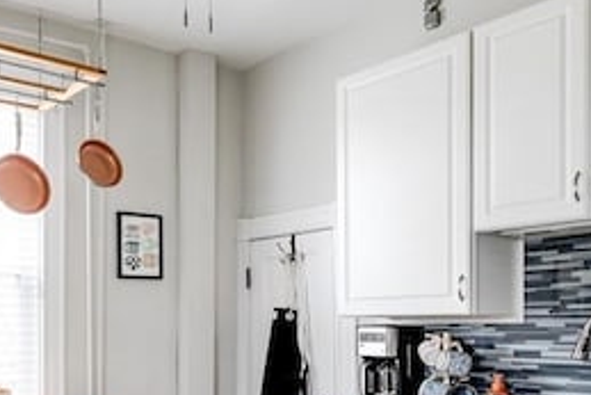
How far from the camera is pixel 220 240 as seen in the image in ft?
13.6

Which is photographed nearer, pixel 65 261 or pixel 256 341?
pixel 65 261

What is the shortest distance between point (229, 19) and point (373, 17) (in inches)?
27.3

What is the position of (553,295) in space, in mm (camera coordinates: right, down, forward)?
(960, 399, 3048)

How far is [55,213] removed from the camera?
338 centimetres

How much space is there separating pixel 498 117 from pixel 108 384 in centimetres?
215

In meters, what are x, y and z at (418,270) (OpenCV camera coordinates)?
(0.46, 0.30, 3.02)

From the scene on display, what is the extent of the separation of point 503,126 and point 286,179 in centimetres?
149

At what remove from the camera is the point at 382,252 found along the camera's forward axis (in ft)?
10.3

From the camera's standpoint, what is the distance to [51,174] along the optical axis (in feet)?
11.1

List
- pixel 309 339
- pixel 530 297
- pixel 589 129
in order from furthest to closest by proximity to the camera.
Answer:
pixel 309 339 > pixel 530 297 > pixel 589 129

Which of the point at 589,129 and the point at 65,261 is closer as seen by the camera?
the point at 589,129

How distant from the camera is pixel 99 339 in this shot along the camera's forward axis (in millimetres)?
3464

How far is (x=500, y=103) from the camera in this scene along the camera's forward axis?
2.87m

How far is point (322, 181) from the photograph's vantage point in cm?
391

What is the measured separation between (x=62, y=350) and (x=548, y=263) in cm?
214

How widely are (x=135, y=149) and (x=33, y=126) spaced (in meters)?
0.61

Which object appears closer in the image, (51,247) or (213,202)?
(51,247)

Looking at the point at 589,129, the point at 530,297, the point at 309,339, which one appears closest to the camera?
the point at 589,129

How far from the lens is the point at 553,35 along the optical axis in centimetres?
276

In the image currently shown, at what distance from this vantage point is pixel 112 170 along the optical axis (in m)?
2.68

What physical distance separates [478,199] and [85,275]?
1829mm

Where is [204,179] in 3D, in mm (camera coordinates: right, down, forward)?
(-521, -99, 4011)
